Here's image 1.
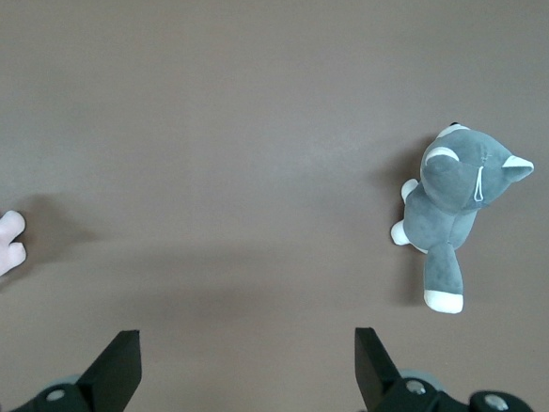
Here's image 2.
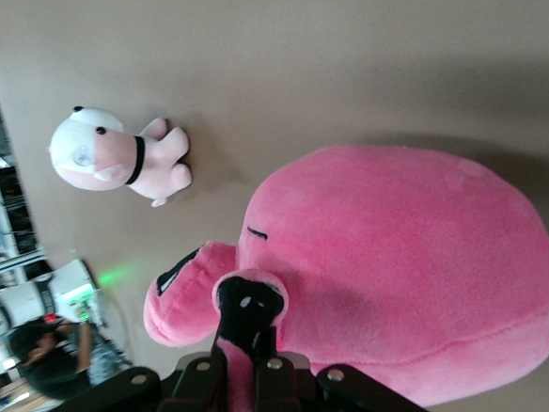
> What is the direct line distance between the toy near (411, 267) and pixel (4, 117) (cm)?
roughly 173.2 centimeters
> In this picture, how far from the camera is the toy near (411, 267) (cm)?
Maybe 15.4 centimeters.
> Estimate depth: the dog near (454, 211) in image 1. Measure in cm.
I'd estimate 51.0 centimeters.
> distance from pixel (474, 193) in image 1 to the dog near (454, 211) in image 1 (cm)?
4.3 centimeters or so.
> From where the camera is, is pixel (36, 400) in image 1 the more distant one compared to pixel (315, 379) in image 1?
no
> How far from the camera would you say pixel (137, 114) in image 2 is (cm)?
63.4 centimeters from the camera.
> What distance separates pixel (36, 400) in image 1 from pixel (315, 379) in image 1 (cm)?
Approximately 59.9 centimeters.
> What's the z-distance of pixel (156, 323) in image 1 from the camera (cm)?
It's about 62.4 centimeters away.
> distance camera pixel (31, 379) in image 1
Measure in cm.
Approximately 62.6 centimeters.
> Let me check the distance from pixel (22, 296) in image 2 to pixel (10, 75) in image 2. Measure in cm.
Straight line: 71.9 centimeters.
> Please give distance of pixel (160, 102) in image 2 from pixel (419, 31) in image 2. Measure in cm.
The distance is about 41.0 centimeters.
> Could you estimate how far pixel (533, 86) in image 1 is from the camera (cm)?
About 61.3 centimeters from the camera.
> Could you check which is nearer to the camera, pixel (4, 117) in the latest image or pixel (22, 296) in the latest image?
Pixel (22, 296) in the latest image, by the look of it.
